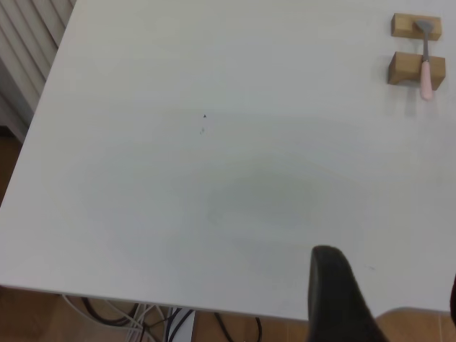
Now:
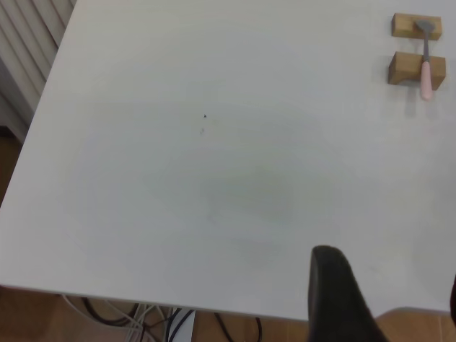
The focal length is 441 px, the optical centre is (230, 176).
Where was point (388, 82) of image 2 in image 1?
[388, 82]
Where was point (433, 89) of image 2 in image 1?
[433, 89]
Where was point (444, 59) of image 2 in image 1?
[443, 59]
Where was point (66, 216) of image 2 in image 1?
[66, 217]
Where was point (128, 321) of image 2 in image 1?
[128, 321]
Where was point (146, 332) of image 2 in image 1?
[145, 332]
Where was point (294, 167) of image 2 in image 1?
[294, 167]
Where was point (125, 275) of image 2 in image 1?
[126, 275]
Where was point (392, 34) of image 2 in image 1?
[392, 34]
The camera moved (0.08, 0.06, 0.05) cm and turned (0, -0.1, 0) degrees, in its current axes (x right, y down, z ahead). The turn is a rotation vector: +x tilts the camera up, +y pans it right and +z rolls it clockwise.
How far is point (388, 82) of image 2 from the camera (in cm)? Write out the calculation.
Same point in image 1: (388, 82)
Lens distortion: small
Corrected for the turn = (388, 82) rotated by (0, 0.1, 0) degrees = (389, 82)
Shift in x = 389 - 388 = 1 px, too small to triangulate
Estimated depth: about 56.8 cm
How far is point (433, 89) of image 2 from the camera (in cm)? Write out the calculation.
Same point in image 1: (433, 89)
Lens distortion: small
Corrected for the turn = (433, 89) rotated by (0, 0.1, 0) degrees = (434, 89)
Shift in x = 434 - 433 = 1 px, too small to triangulate
Estimated depth: about 55.9 cm
